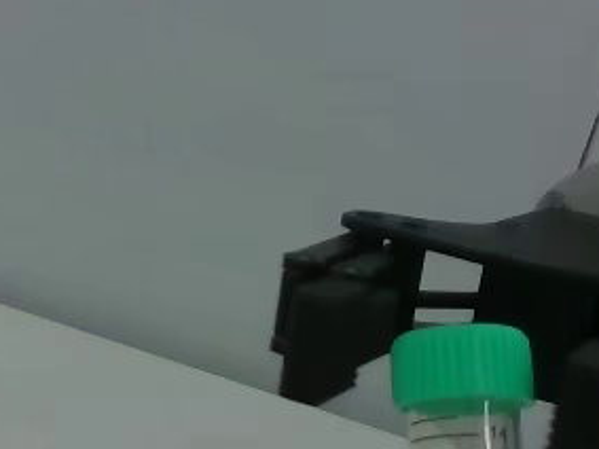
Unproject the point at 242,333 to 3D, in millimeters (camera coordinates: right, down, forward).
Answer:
(-36, 70, 825)

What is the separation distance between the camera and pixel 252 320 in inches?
32.39

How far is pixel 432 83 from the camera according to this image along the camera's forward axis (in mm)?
782

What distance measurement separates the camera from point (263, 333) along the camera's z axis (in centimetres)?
82.4

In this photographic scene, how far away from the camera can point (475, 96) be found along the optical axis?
78.1cm

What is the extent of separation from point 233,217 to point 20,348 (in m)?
0.158

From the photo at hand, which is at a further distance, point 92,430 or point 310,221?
point 310,221

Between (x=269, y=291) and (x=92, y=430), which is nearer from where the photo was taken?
(x=92, y=430)

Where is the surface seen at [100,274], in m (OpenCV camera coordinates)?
(-0.129, 0.032, 0.829)

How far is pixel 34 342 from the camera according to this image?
77.2 centimetres

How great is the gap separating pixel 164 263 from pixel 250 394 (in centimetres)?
10.2

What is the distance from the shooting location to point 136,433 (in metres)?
0.689

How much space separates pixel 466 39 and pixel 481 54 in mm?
12

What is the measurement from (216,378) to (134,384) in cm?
6.9

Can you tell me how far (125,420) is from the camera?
69.9 cm

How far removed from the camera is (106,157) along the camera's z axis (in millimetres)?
814

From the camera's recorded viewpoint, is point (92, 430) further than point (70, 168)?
No

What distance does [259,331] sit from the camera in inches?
32.44

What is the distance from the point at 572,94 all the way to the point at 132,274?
0.290 m

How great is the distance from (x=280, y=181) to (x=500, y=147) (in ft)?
0.435

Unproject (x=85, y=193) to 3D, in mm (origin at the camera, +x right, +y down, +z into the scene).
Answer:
(-137, -20, 820)
